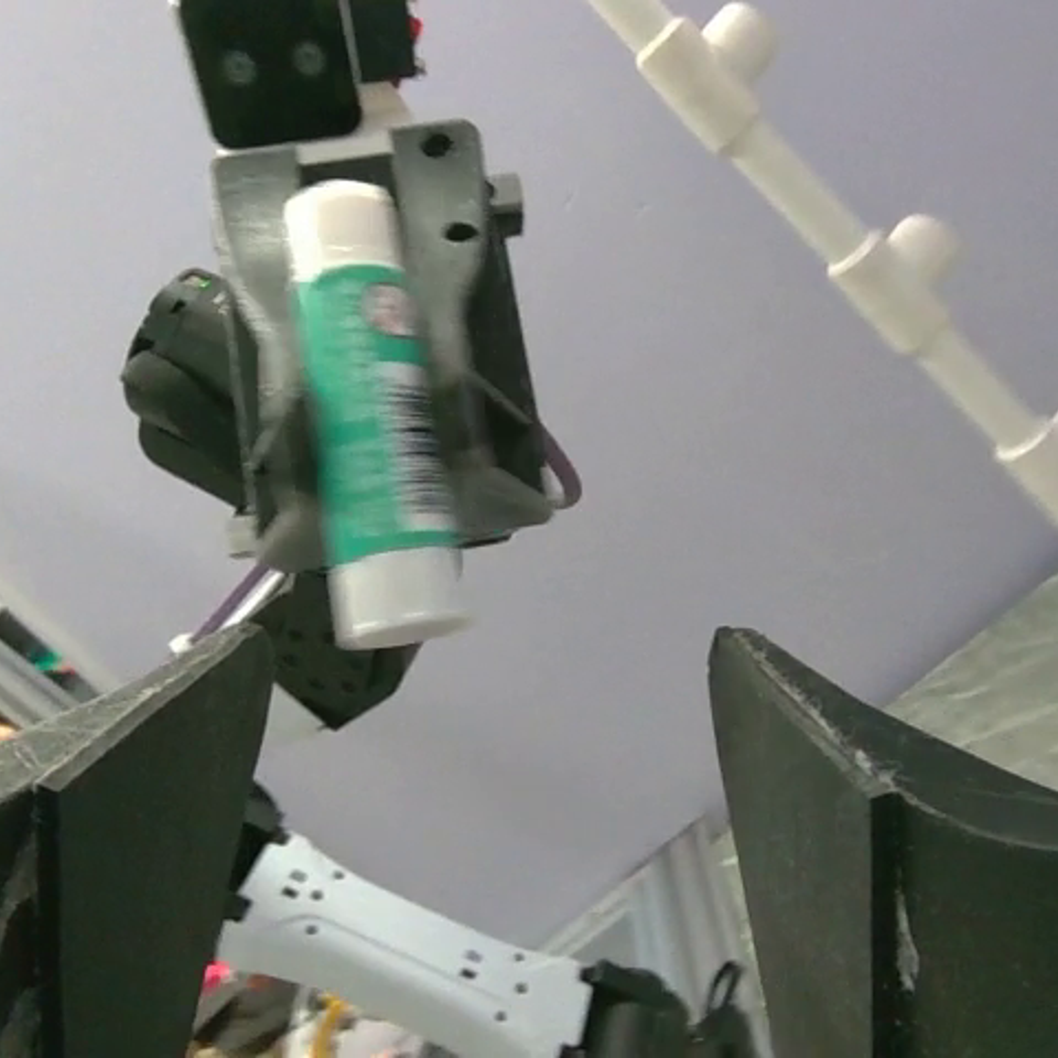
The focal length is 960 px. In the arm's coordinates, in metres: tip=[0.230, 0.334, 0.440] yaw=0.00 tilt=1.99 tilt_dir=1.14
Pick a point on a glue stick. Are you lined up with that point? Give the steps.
Glue stick: pixel (391, 527)
Where the gripper would land if lowered vertically: (491, 644)
Error right in the image ≈ 0.001 m
Error up in the image ≈ 0.001 m
Image right, in the arm's axes = (cos(yaw), sin(yaw)) = (cos(0.00), sin(0.00)) = (1.000, 0.000)
Image up, in the arm's axes = (-sin(yaw), cos(yaw)) = (0.000, 1.000)
Move = error right × image right + error up × image up = 0.001 × (1.000, 0.000) + 0.001 × (0.000, 1.000) = (0.001, 0.001) m
Target = tip + move = (0.230, 0.334) + (0.001, 0.001) = (0.231, 0.335) m
Length of the move = √(0.001² + 0.001²) = 0.001 m
Lined up (within 0.02 m)? 0.001 < 0.02, so yes
